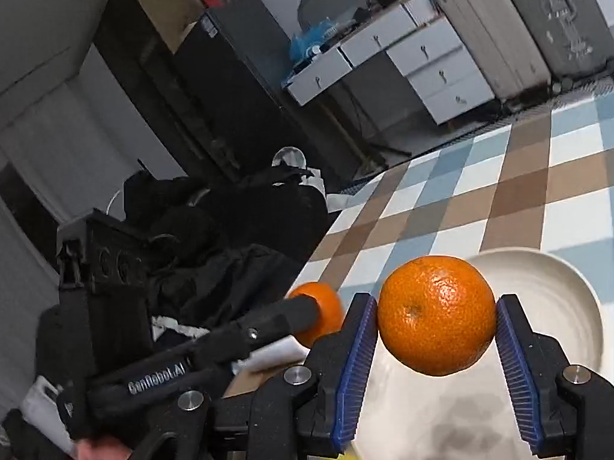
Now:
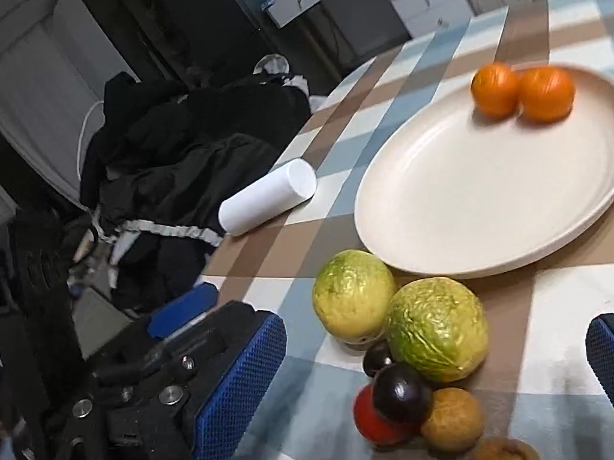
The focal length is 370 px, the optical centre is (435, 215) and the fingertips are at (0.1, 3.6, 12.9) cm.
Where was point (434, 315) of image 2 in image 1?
out of view
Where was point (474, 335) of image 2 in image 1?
out of view
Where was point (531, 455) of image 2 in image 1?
out of view
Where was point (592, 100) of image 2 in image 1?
[564, 292]
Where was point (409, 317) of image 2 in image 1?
out of view
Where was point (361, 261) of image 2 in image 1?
out of view
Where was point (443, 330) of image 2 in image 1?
out of view
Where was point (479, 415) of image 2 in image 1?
out of view
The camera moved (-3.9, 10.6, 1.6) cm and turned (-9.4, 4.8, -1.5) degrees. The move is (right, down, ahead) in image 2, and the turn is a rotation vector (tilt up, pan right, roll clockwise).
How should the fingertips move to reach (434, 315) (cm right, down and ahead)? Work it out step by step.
Match in image 1: out of view, so can't triangulate
Estimated depth ≈ 14.6 cm
Right of the camera ≈ 0.0 cm
Down from the camera ≈ 4.1 cm
Offset = (right, down, depth) - fingertips = (0.0, 4.1, 14.6) - (0.1, 3.6, 12.9) = (-0.1, 0.5, 1.7) cm
Would the fingertips close on that exact spot? no
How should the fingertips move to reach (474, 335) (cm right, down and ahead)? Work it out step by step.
Match in image 1: out of view, so can't triangulate
Estimated depth ≈ 14.7 cm
Right of the camera ≈ 1.6 cm
Down from the camera ≈ 5.0 cm
Offset = (right, down, depth) - fingertips = (1.6, 5.0, 14.7) - (0.1, 3.6, 12.9) = (1.5, 1.4, 1.8) cm
Would the fingertips close on that exact spot? maybe
